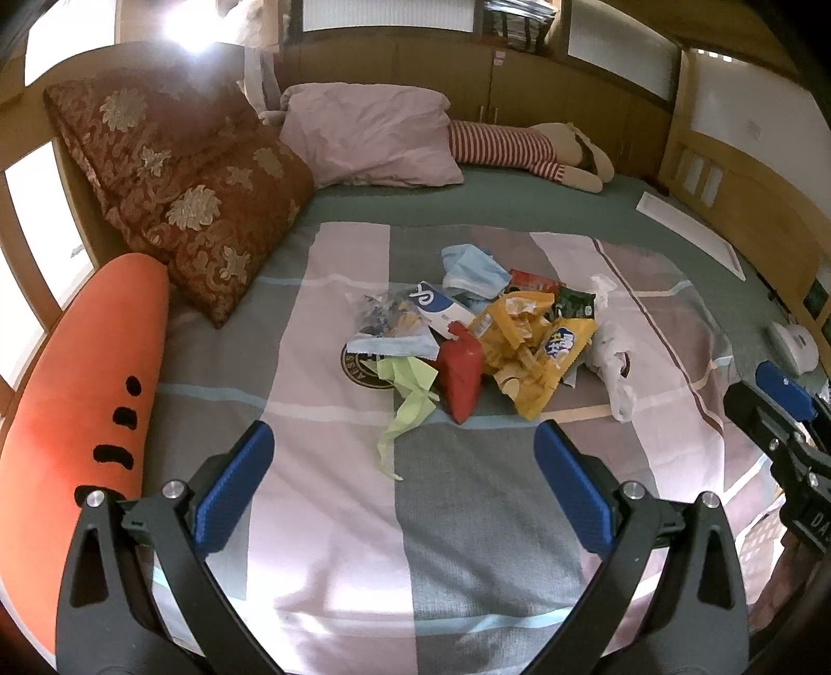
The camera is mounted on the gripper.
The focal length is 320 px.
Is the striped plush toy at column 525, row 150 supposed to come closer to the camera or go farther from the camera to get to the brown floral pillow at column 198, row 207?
Closer
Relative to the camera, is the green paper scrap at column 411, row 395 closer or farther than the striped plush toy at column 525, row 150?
Closer
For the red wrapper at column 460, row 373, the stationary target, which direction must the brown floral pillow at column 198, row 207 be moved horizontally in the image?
Right
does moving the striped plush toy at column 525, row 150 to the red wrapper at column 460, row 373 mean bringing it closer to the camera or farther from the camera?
Closer
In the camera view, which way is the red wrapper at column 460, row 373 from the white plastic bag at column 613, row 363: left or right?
Left
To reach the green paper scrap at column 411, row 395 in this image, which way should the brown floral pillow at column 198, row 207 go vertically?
Down
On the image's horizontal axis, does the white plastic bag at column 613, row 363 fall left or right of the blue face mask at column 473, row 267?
Right
